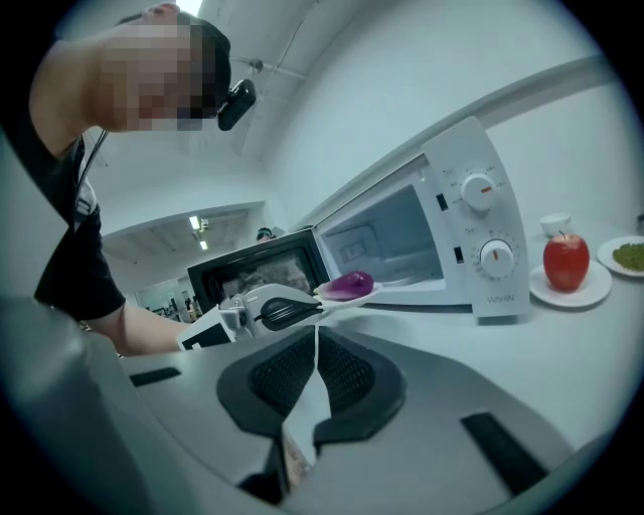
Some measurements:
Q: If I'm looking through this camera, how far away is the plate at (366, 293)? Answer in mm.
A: Roughly 220 millimeters from the viewpoint.
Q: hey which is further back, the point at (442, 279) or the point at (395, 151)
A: Probably the point at (395, 151).
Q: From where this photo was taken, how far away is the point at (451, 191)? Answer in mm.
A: Approximately 142 millimeters.
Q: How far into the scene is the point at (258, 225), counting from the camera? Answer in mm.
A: It's roughly 3261 millimeters from the lens.
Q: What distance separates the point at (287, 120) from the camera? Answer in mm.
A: The camera is 1738 millimeters from the point at (287, 120).
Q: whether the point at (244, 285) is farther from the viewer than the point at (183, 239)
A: No.
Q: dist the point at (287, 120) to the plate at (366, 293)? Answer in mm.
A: Best guess: 2587 millimeters.
